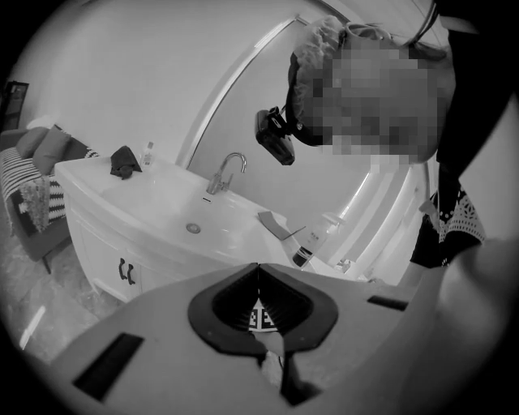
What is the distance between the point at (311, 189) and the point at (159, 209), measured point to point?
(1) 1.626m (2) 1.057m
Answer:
(2) 1.057m
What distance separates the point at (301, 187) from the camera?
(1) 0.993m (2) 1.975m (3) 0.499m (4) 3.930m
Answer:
(1) 0.993m
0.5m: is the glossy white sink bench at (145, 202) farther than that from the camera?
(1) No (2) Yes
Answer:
(1) No
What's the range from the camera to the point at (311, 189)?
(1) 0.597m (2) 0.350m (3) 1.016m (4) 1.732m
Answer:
(3) 1.016m
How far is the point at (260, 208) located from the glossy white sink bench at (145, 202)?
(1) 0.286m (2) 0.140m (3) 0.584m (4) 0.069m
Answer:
(3) 0.584m
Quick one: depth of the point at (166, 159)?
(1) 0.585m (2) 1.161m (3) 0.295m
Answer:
(1) 0.585m
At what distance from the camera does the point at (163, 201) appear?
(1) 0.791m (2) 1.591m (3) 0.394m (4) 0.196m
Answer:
(3) 0.394m
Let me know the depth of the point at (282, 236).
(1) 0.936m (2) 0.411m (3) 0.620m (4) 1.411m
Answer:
(3) 0.620m
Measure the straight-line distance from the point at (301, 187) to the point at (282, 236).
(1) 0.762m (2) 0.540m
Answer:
(2) 0.540m
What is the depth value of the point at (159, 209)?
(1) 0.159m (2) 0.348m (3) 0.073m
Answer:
(2) 0.348m
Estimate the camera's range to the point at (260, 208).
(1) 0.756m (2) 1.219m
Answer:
(1) 0.756m
